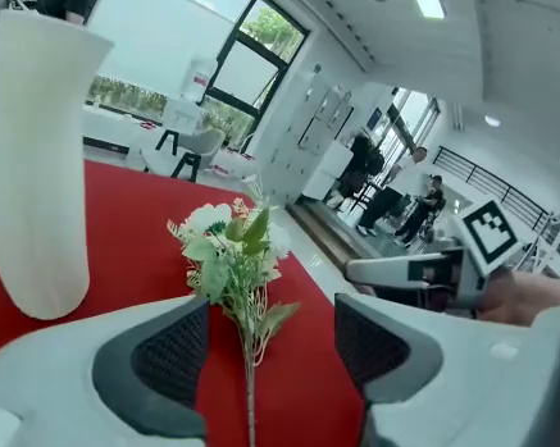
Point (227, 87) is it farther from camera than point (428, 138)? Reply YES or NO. NO
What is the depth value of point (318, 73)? 1.96 metres
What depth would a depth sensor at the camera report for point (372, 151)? 3.06 metres
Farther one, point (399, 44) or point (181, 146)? Point (399, 44)
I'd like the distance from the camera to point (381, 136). 4.03 metres
